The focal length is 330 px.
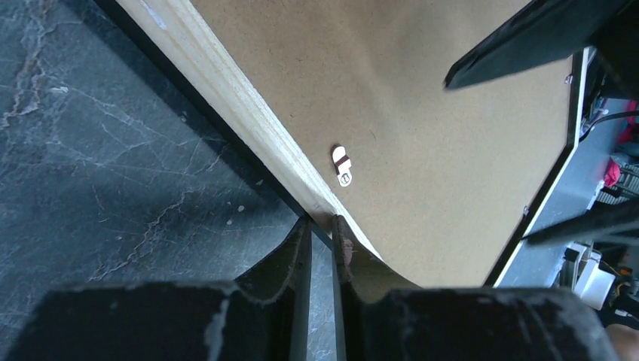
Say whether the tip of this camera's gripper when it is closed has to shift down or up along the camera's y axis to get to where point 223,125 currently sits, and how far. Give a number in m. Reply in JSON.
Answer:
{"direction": "up", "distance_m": 0.039}

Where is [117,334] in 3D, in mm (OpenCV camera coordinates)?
(-20, 15, 31)

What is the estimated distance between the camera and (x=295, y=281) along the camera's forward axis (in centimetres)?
7.8

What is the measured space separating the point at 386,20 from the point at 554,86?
0.286m

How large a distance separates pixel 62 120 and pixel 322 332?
0.169m

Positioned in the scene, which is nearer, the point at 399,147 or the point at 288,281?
the point at 288,281

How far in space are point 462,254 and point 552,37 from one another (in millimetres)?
214

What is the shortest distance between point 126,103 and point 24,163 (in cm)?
3.0

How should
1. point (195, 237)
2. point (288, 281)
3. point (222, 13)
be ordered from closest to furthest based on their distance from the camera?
point (288, 281), point (222, 13), point (195, 237)

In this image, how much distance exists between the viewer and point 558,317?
0.032 m

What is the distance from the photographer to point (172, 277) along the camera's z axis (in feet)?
0.416

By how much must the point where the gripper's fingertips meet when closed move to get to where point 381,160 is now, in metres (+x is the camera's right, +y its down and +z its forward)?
(0.033, -0.030, 0.027)

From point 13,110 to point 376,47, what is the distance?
5.18 inches

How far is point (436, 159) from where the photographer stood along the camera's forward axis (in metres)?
0.216

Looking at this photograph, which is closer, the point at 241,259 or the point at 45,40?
the point at 45,40

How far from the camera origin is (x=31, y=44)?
82 millimetres

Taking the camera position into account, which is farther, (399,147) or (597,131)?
(597,131)

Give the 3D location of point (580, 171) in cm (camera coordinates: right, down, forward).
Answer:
(43.0, -1.6, 54.2)

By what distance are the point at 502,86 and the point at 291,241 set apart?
23.0cm

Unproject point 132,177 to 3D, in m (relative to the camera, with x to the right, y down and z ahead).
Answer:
(-0.063, -0.001, 0.107)

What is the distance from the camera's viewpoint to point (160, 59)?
0.327 ft

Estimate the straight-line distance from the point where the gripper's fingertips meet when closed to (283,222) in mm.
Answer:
19

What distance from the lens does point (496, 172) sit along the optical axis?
295 mm

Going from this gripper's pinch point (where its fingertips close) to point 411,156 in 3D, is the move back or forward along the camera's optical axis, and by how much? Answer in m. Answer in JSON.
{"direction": "forward", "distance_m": 0.045}

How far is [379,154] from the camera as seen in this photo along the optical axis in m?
0.173

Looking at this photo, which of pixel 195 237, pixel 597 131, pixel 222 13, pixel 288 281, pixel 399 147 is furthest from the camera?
pixel 597 131

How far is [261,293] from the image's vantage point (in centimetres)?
6.6
